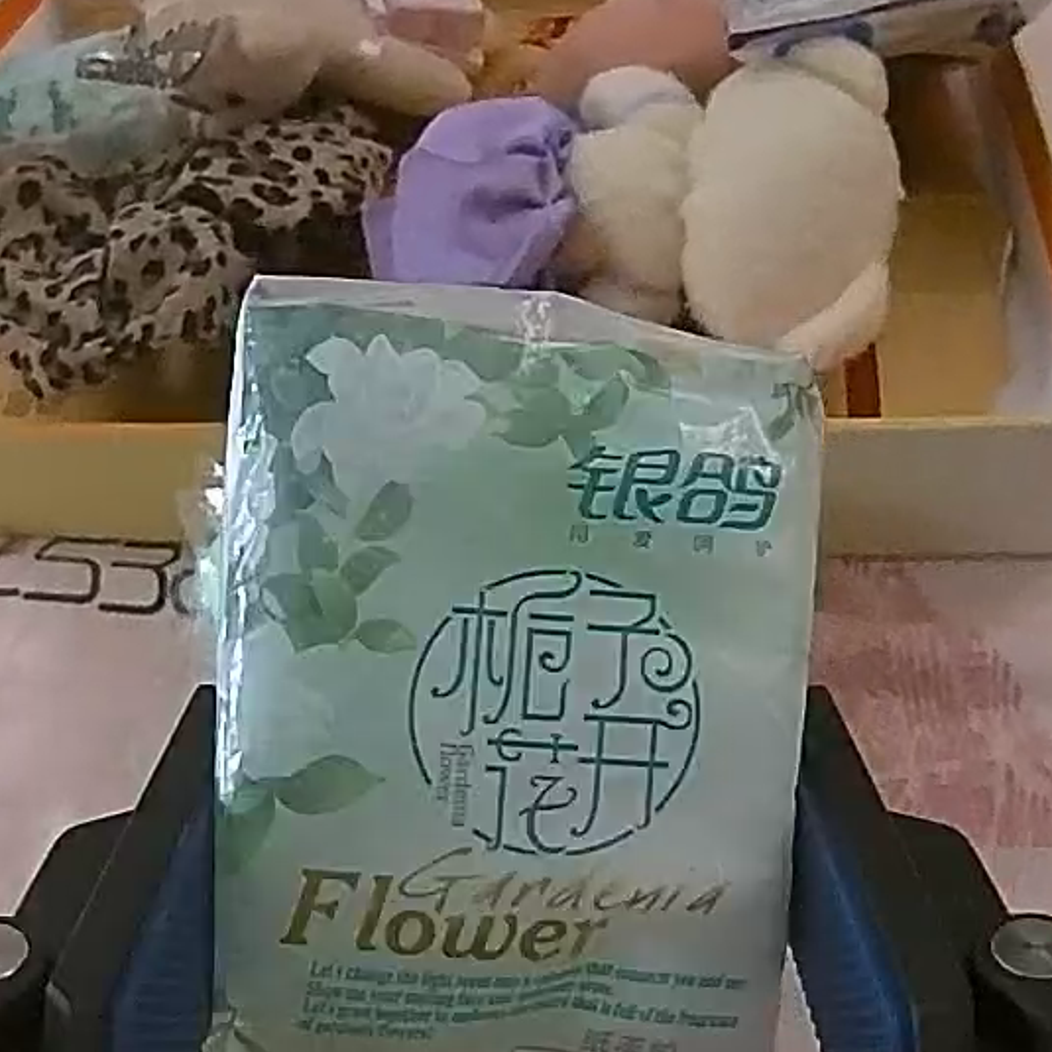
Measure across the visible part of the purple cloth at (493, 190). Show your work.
Physical span ≈ 3.3 cm
Opposite edges: (395, 186), (570, 194)
Span in the image = sqrt((570 - 395)^2 + (194 - 186)^2) = 175 px
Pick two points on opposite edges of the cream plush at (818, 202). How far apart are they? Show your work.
Physical span ≈ 3.8 cm
Opposite edges: (688, 186), (897, 212)
Span in the image = sqrt((897 - 688)^2 + (212 - 186)^2) = 211 px
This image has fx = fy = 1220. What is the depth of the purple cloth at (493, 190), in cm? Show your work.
Depth = focal length * physical span / span in the image = 1220 * 3.3 / 175 = 23.0 cm
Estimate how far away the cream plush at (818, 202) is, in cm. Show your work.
Depth = focal length * physical span / span in the image = 1220 * 3.8 / 211 = 22.0 cm
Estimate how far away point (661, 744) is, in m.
0.10
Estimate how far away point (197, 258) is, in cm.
23.6
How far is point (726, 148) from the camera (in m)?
0.21
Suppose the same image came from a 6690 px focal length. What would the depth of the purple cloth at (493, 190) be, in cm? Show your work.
Depth = focal length * physical span / span in the image = 6690 * 3.3 / 175 = 126.2 cm
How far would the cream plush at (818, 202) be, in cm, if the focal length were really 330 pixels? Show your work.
Depth = focal length * physical span / span in the image = 330 * 3.8 / 211 = 5.9 cm
